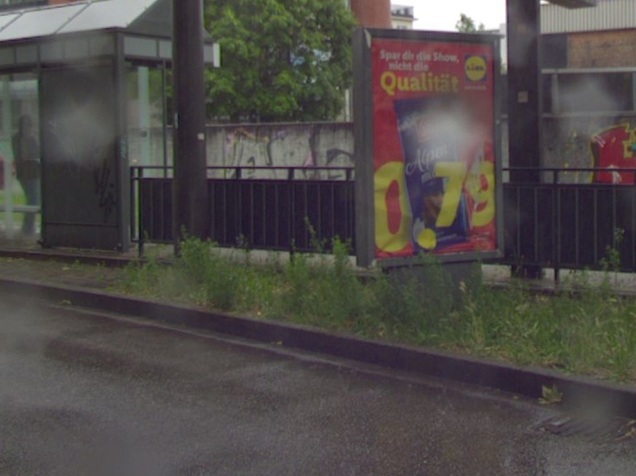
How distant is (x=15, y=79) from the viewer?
14230 millimetres

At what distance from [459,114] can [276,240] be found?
9.24 feet

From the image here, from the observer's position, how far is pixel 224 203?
976 cm

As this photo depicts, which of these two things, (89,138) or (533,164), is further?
(89,138)

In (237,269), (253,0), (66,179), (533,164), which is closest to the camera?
(533,164)

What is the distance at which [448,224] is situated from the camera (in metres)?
7.43

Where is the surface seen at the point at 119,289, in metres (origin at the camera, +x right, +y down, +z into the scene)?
(-1.91, 0.46, 9.10)

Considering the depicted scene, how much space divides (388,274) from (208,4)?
26060 mm

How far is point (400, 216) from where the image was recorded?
23.6ft

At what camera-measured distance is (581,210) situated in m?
7.62

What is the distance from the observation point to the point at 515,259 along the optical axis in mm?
7941

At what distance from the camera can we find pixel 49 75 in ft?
37.0

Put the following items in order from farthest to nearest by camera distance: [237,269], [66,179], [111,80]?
[66,179]
[111,80]
[237,269]

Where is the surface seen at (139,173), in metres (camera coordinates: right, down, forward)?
(-2.00, -0.73, 10.40)

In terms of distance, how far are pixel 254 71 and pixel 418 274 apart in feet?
85.5

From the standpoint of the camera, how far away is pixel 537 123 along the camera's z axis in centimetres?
786

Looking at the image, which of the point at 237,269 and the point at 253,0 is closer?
the point at 237,269

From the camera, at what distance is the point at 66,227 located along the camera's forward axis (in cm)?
1129

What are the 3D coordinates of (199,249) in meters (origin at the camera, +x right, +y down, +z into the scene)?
(-1.09, 0.09, 8.70)

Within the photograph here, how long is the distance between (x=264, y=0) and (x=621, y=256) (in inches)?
1018

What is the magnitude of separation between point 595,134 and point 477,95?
1016cm

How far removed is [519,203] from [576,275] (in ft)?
2.51

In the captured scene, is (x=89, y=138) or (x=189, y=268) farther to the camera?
(x=89, y=138)
